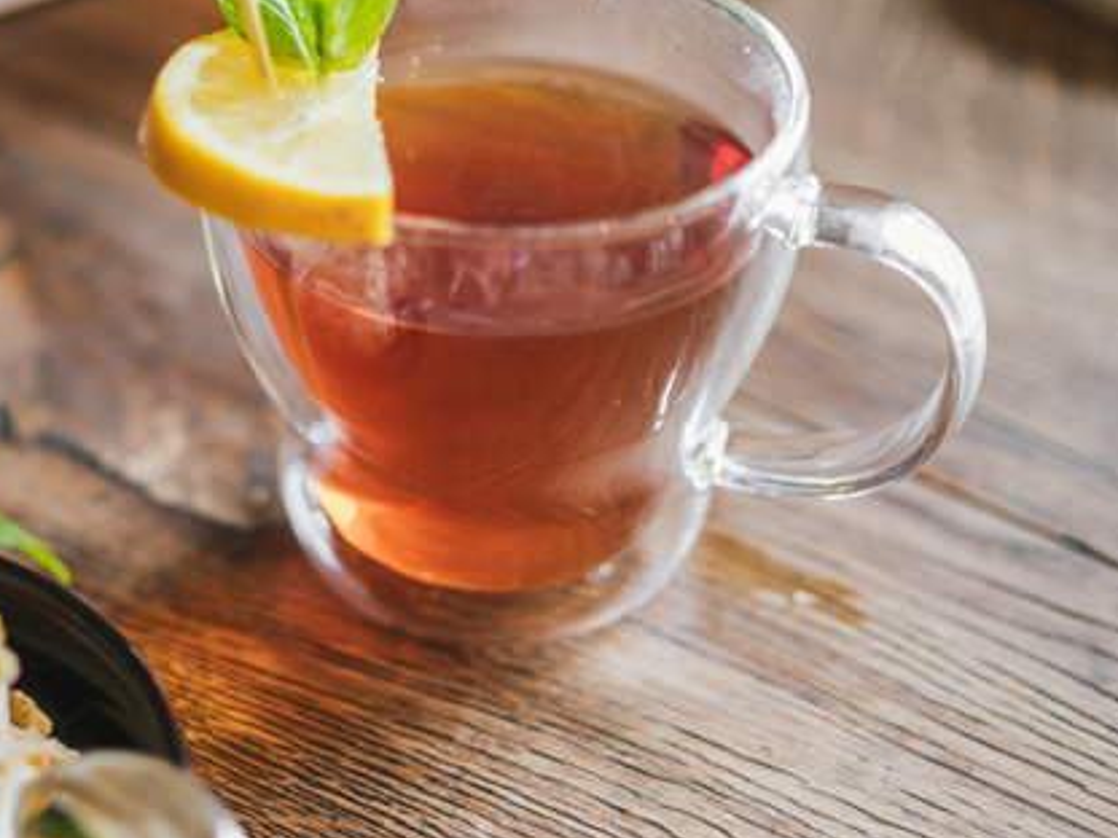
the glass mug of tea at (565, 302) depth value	39.6 cm
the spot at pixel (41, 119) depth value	57.7 cm
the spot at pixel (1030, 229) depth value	52.9 cm
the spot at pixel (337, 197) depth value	37.6 cm
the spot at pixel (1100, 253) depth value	52.2 cm
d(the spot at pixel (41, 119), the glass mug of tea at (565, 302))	21.0 cm
